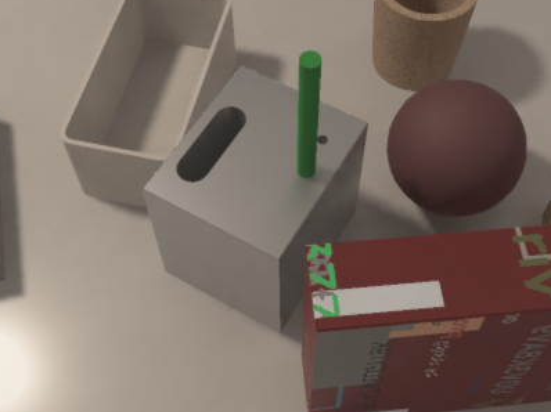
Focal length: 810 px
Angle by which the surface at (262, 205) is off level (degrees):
0
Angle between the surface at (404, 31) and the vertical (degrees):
3
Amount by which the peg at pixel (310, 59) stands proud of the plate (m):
0.070
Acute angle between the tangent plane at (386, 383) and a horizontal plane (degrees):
90
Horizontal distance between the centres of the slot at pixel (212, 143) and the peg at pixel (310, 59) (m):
0.042
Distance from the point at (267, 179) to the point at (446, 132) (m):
0.087
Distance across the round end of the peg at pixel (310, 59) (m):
0.008
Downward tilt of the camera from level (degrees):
60
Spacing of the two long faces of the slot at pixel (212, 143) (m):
0.014
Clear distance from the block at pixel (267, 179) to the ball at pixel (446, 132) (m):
0.016
